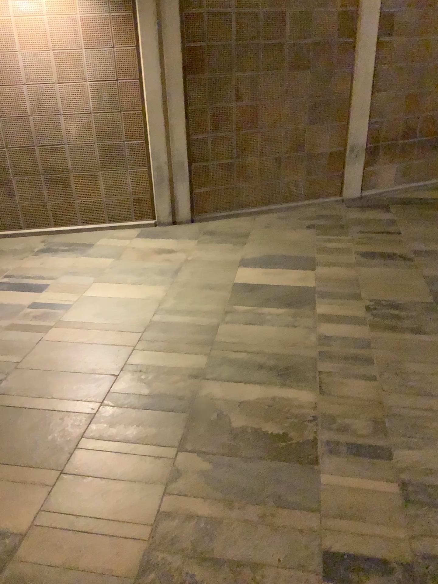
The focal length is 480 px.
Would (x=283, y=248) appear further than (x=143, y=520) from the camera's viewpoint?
Yes

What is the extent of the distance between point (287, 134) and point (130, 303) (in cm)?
252

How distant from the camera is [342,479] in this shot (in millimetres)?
1931

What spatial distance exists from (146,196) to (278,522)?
3.48 meters

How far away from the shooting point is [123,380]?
2561mm

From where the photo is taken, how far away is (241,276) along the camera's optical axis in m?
3.68

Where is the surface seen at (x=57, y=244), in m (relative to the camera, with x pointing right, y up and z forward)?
(-1.46, 0.38, 4.38)

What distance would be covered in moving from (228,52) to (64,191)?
6.40 ft

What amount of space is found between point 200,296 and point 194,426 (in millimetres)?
1305

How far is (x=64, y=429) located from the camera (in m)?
2.24

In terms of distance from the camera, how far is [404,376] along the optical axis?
251cm

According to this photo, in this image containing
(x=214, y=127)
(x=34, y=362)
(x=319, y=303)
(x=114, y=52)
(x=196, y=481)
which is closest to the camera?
(x=196, y=481)

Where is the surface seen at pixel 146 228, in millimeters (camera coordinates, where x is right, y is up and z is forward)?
(-695, 555, 4664)

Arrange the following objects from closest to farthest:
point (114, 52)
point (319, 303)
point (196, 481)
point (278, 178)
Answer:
point (196, 481) < point (319, 303) < point (114, 52) < point (278, 178)

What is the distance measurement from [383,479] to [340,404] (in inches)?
18.2

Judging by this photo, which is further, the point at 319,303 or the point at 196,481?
the point at 319,303

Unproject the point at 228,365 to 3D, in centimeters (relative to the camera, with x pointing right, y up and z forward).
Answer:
(6, -44, 266)

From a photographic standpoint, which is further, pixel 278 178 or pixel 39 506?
pixel 278 178

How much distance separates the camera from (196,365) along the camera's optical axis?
2670 mm

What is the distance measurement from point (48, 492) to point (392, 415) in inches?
60.5

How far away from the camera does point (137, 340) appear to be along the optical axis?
9.59ft

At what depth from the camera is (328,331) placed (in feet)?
9.64

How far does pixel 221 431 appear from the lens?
2.19 m
